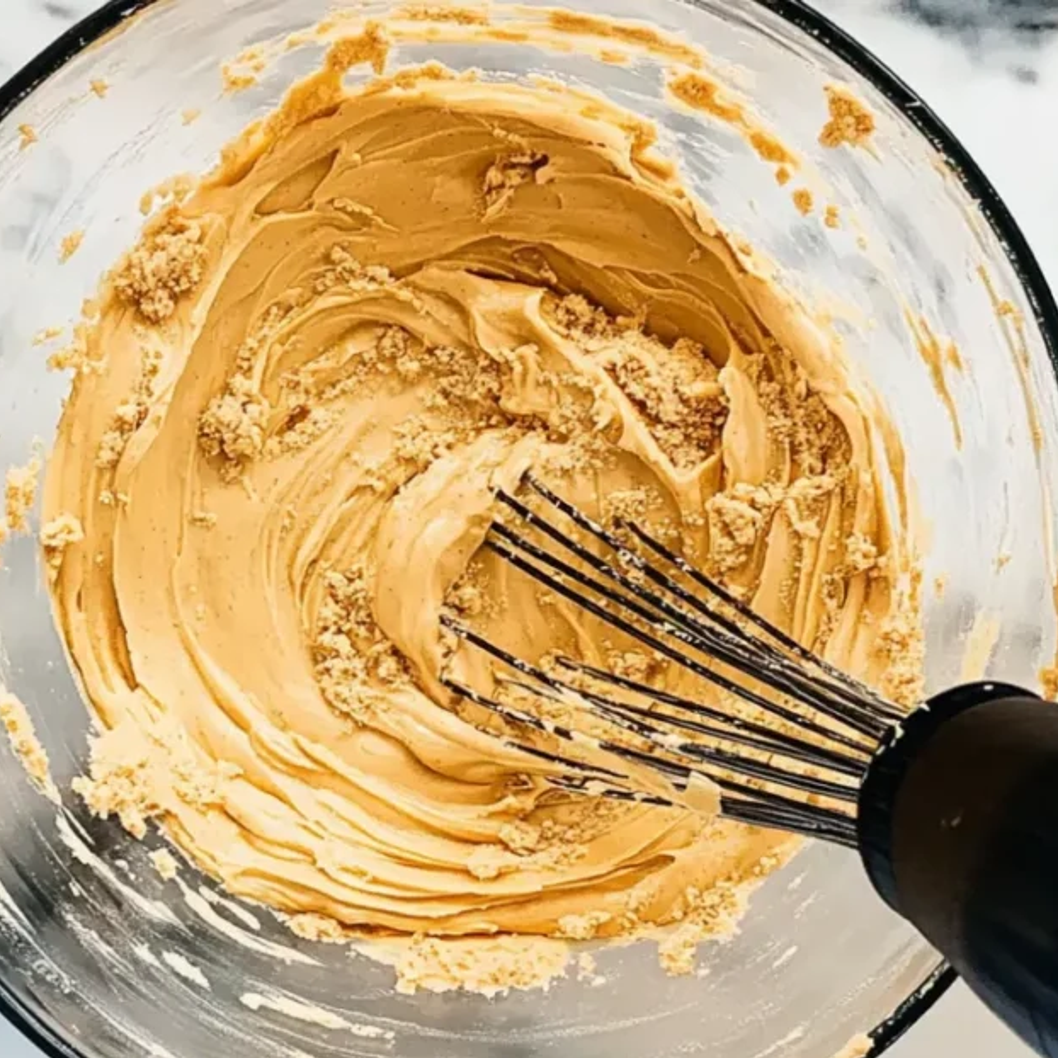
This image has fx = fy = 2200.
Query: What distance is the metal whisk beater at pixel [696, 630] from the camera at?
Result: 399 millimeters
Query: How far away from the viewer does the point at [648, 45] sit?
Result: 401 millimeters
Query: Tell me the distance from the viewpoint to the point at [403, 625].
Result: 426 millimeters
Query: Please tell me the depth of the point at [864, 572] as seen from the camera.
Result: 412 millimeters
